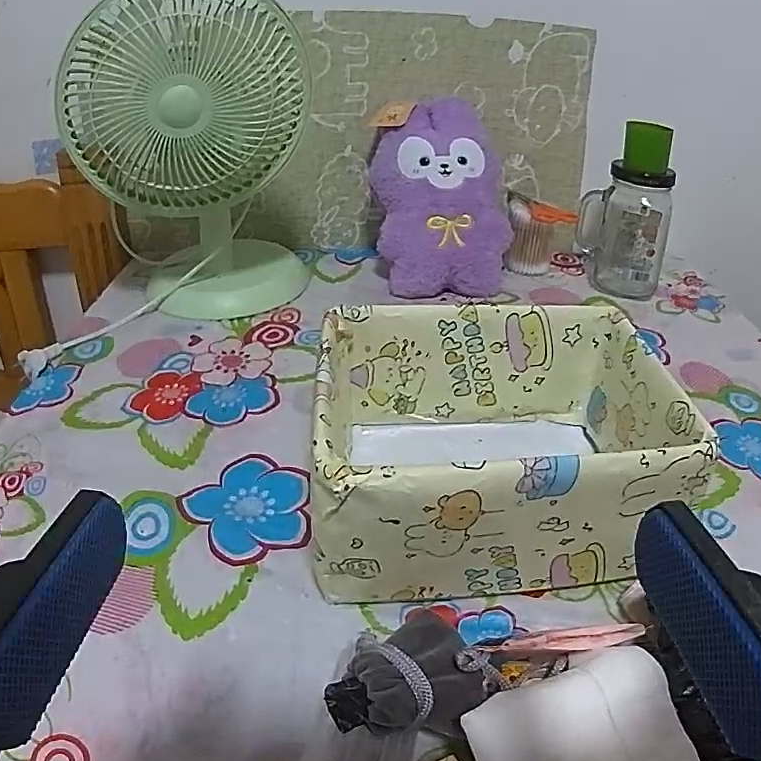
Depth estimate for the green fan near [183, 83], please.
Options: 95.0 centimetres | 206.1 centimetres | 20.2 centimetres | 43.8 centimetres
43.8 centimetres

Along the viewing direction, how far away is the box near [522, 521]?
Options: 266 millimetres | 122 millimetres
266 millimetres

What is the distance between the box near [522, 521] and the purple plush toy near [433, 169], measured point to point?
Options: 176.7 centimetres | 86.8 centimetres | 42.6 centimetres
42.6 centimetres

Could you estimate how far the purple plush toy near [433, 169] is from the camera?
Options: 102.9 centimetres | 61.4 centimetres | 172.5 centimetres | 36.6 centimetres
61.4 centimetres

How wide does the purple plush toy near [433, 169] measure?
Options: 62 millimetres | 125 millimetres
125 millimetres

